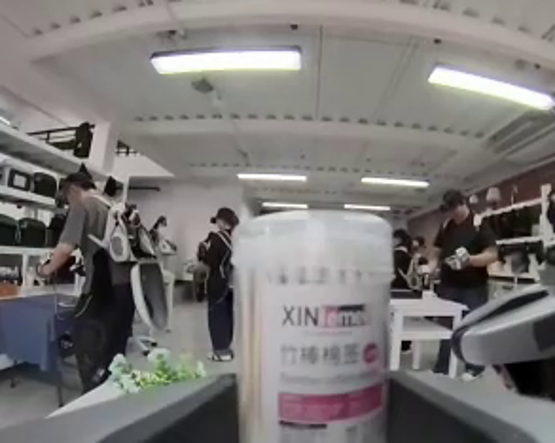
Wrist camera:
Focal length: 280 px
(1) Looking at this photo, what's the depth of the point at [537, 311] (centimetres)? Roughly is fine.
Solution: 13 centimetres.
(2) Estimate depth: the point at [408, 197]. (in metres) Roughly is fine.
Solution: 4.74 metres.
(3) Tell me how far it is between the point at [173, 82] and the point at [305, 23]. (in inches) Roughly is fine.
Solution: 69 inches.
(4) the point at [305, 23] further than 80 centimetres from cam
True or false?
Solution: True.
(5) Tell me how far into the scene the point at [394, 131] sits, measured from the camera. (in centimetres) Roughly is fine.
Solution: 353 centimetres.
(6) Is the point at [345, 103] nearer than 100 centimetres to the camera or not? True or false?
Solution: False.
